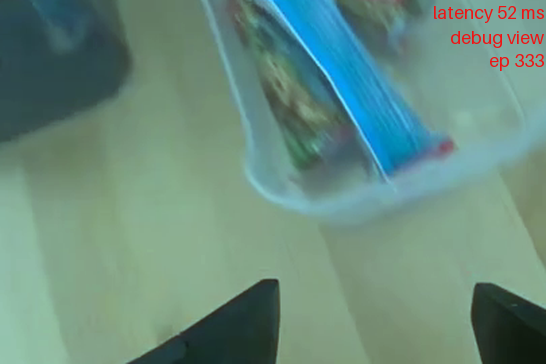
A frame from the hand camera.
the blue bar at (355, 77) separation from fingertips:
0.129 meters.
